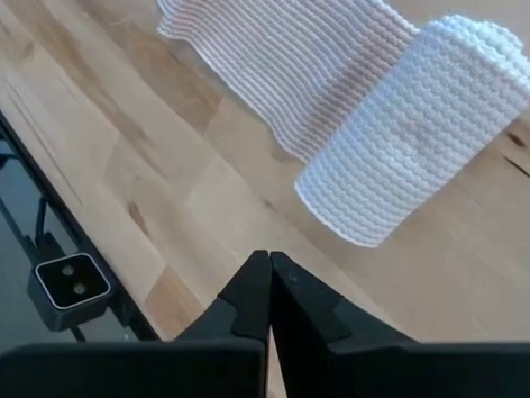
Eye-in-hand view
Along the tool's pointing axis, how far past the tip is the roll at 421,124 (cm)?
2.4 cm.

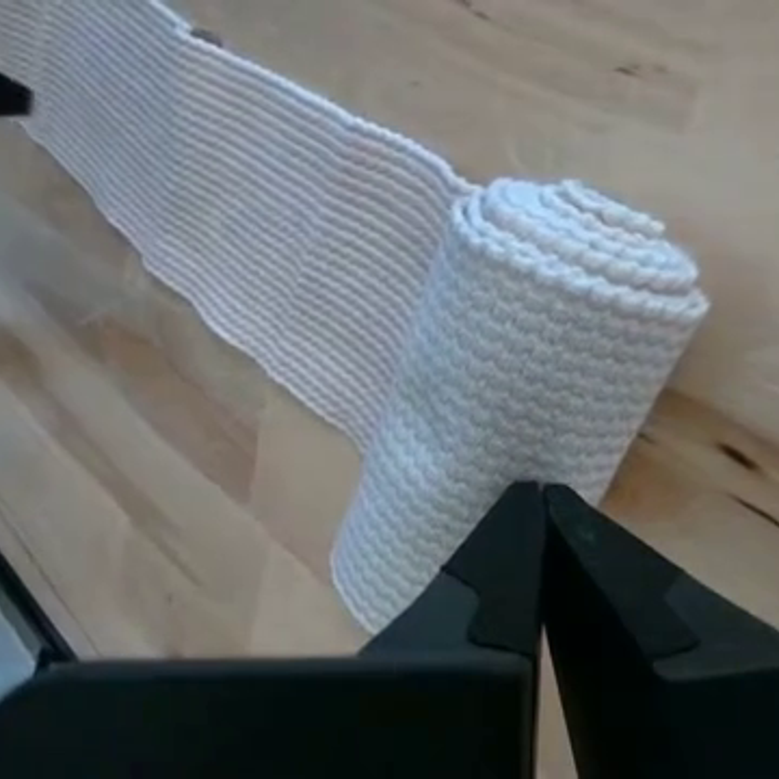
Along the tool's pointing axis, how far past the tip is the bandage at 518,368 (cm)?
0.8 cm.

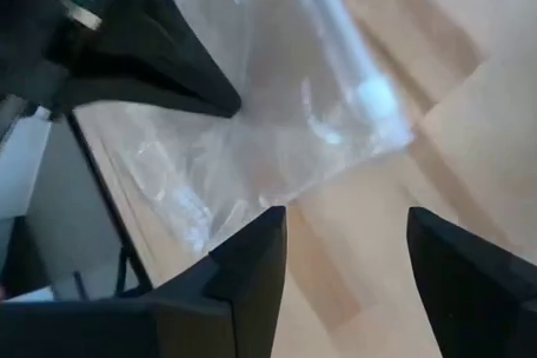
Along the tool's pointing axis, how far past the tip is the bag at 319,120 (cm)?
6.5 cm.

